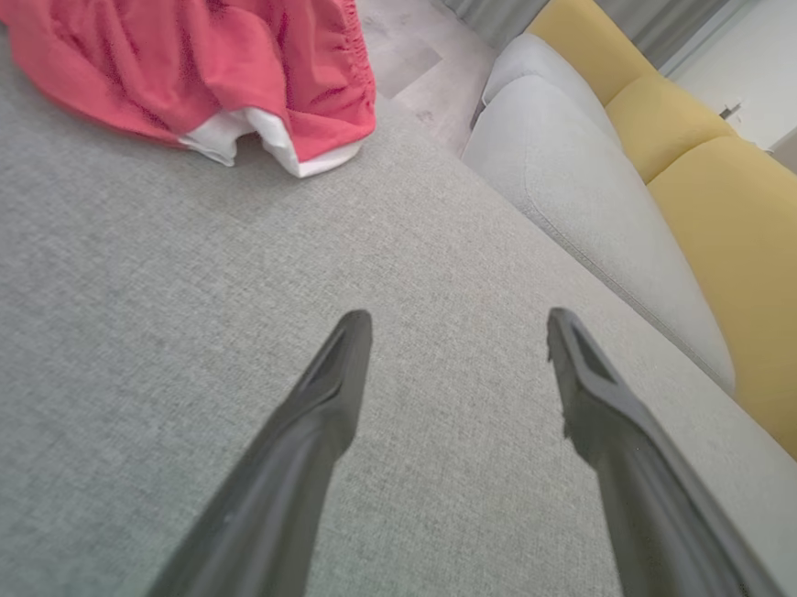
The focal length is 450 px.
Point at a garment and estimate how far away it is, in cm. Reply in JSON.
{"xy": [174, 48], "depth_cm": 17.5}
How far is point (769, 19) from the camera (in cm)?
238.9
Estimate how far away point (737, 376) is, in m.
0.838
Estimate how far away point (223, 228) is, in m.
0.182
